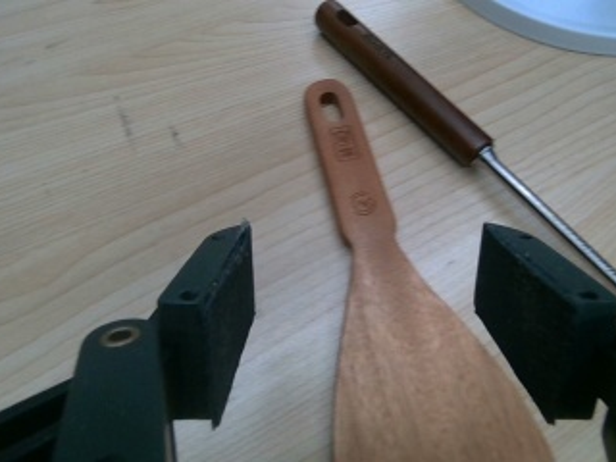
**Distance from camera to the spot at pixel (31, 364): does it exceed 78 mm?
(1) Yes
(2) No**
1

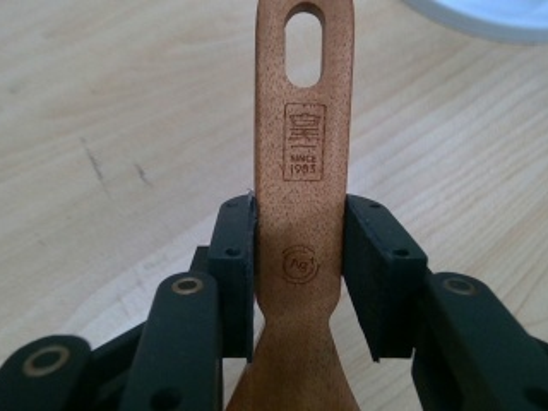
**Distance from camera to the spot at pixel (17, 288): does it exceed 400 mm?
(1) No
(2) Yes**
1

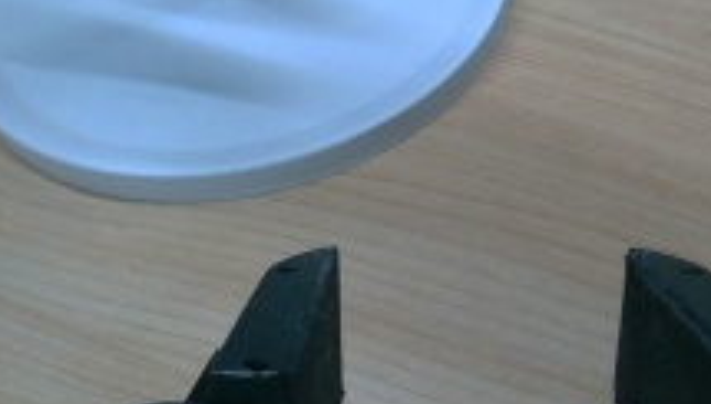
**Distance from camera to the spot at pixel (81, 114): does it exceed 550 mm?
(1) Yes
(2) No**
2

